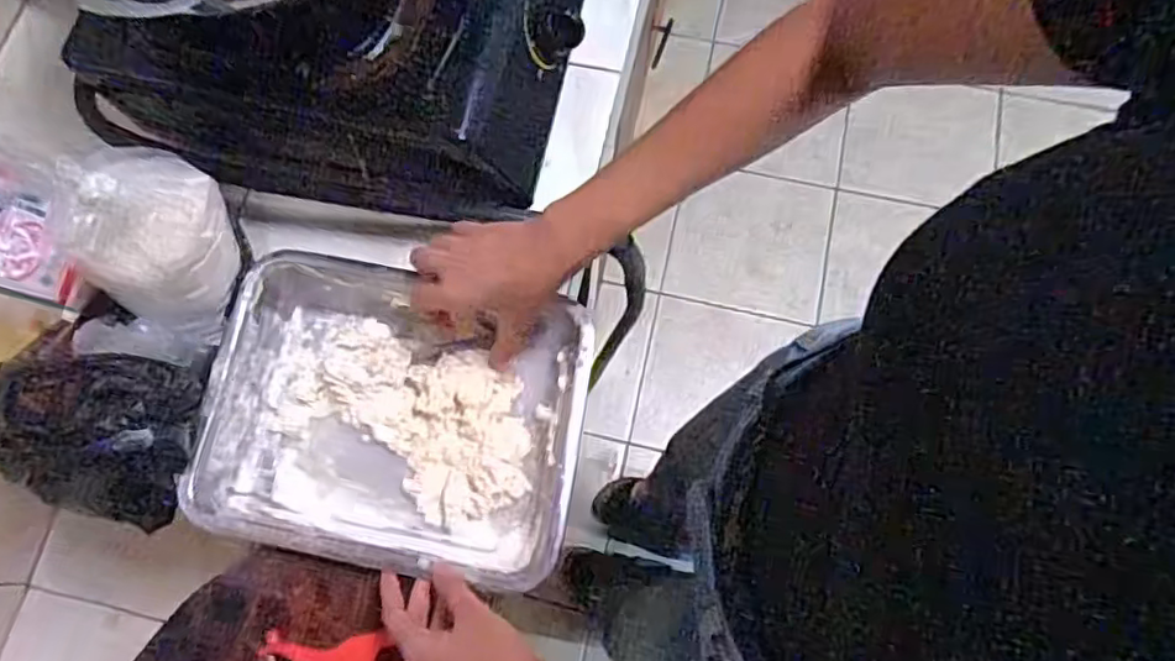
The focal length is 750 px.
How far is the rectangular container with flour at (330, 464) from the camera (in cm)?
57.2
